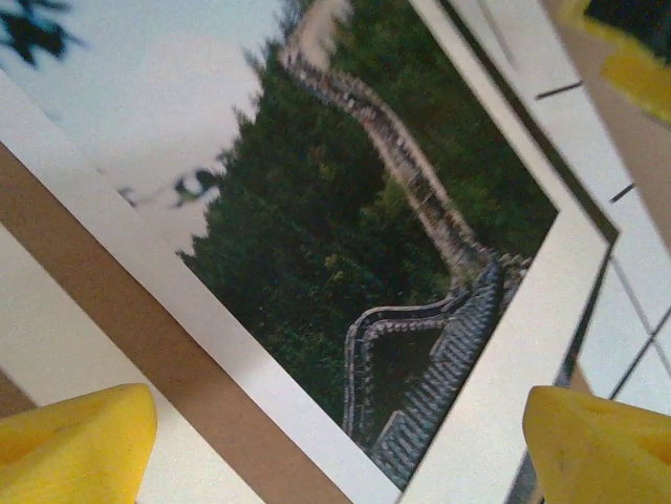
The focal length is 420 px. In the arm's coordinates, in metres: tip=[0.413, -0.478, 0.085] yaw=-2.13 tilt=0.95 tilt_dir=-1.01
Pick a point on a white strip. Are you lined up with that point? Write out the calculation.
White strip: pixel (57, 354)
Where the gripper would land, going straight down: (243, 406)
Error right in the picture ≈ -0.059 m
Error up in the picture ≈ 0.014 m
Picture right, in the arm's axes = (cos(yaw), sin(yaw)) = (cos(-2.13), sin(-2.13)) = (-0.531, -0.848)
Picture up, in the arm's axes = (-sin(yaw), cos(yaw)) = (0.848, -0.531)
Move = error right · picture right + error up · picture up = -0.059 · (-0.531, -0.848) + 0.014 · (0.848, -0.531) = (0.043, 0.043) m
New position = tip + move = (0.413, -0.478) + (0.043, 0.043) = (0.456, -0.435) m
Length of the move = √(0.043² + 0.043²) = 0.061 m
Lined up (within 0.02 m)? 0.061 ≥ 0.02, so no
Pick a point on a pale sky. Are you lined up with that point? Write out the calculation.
Pale sky: pixel (145, 99)
Where the gripper would land, going straight down: (243, 406)
Error right in the picture ≈ -0.049 m
Error up in the picture ≈ 0.110 m
Picture right, in the arm's axes = (cos(yaw), sin(yaw)) = (cos(-2.13), sin(-2.13)) = (-0.531, -0.848)
Picture up, in the arm's axes = (-sin(yaw), cos(yaw)) = (0.848, -0.531)
Move = error right · picture right + error up · picture up = -0.049 · (-0.531, -0.848) + 0.110 · (0.848, -0.531) = (0.119, -0.017) m
New position = tip + move = (0.413, -0.478) + (0.119, -0.017) = (0.532, -0.495) m
Length of the move = √(0.119² + (-0.017)²) = 0.120 m
Lined up (within 0.02 m)? 0.120 ≥ 0.02, so no
